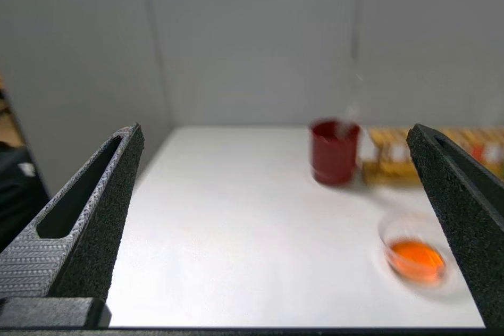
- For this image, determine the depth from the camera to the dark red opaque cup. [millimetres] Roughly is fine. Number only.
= 527
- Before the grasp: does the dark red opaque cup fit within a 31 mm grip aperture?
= no
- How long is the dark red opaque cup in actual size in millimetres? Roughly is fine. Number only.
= 110
